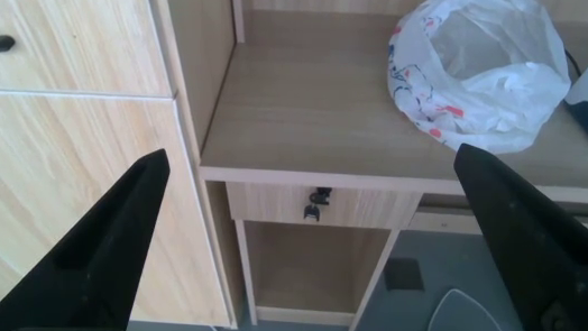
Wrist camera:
1. Say the depth of pixel x=446, y=5.
about 0.61m
2. Find the distance between pixel x=471, y=18 and the camera.
about 0.64m
3. What's the depth of the bag seen at x=478, y=62 in this frame?
about 0.65m
4. What's the range from the camera to pixel x=207, y=5?
about 0.48m
5. what depth is pixel x=437, y=242 at
about 1.17m
6. Which one is farther, camera-wise: pixel x=54, y=85 or pixel x=484, y=184?
pixel x=54, y=85
7. From this vantage point, how far off is pixel x=553, y=183?
about 0.50m
